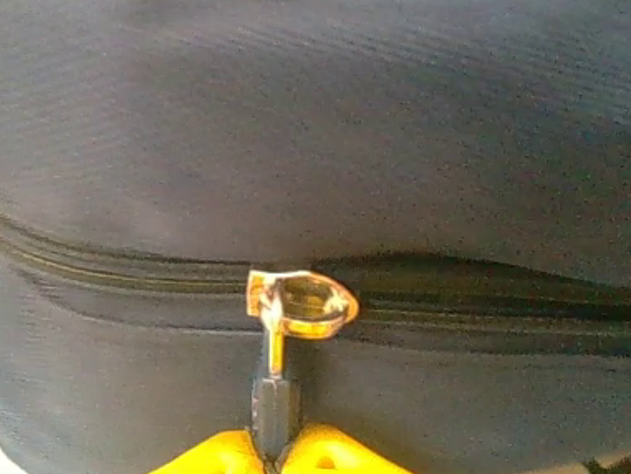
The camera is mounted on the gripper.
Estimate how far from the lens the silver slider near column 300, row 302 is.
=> approx. 87 mm
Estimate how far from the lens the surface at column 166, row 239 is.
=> approx. 85 mm
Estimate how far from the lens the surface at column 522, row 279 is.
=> approx. 95 mm
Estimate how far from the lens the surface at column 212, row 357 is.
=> approx. 94 mm
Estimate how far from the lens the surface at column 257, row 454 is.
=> approx. 82 mm
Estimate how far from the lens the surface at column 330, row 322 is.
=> approx. 88 mm
